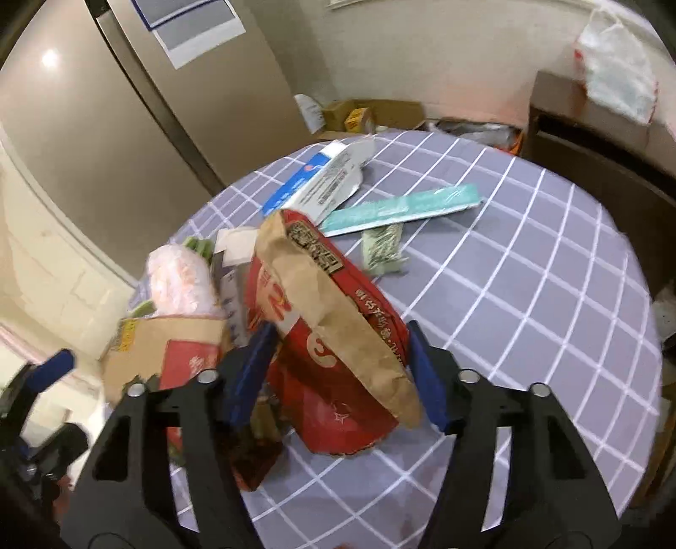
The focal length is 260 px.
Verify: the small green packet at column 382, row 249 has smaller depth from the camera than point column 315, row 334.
No.
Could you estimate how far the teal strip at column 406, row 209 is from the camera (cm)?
18.7 centimetres.
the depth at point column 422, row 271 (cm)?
16.9 centimetres.
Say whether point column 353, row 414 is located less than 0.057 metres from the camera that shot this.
No.
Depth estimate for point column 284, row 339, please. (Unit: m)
0.104 metres.
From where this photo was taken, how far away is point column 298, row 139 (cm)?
99.5 centimetres.
